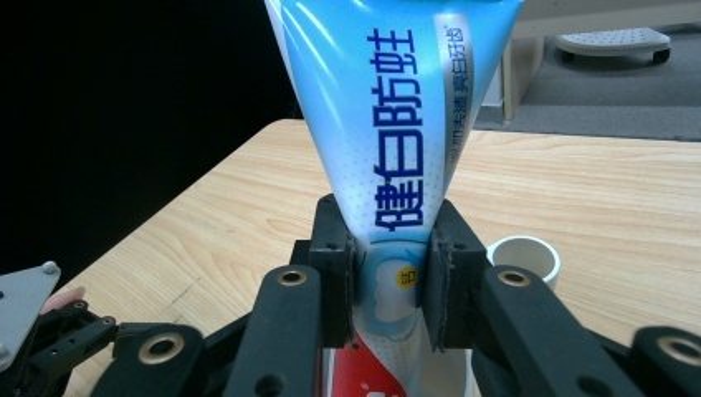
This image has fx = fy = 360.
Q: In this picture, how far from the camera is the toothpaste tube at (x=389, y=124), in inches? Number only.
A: 2.9
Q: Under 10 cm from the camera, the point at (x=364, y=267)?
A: yes
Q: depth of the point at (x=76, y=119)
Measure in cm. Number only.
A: 105.4
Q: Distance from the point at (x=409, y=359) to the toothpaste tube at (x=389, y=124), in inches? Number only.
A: 2.4
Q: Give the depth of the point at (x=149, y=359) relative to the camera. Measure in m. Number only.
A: 0.054
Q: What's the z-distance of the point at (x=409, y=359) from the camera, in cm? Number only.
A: 9.2
